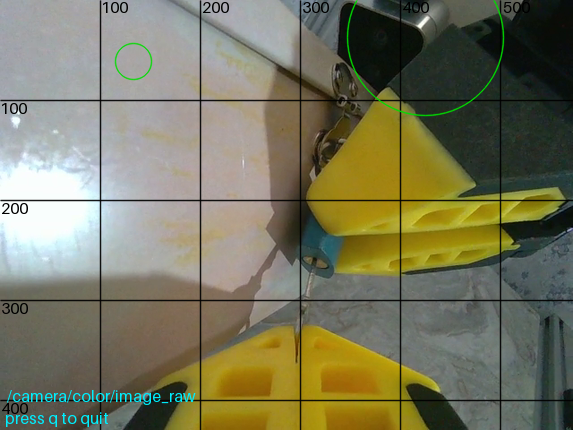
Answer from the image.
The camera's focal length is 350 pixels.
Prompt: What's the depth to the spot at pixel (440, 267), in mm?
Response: 126

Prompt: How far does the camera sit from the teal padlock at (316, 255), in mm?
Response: 101

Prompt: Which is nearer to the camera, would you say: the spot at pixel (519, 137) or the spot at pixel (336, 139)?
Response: spot at pixel (519, 137)

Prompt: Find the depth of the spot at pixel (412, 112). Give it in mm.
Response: 88

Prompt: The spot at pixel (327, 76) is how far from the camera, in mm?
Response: 101

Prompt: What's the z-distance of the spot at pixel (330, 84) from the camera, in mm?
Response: 104

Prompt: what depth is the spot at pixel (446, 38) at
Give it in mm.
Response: 99

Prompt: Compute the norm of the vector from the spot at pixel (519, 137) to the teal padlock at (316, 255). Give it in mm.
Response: 59

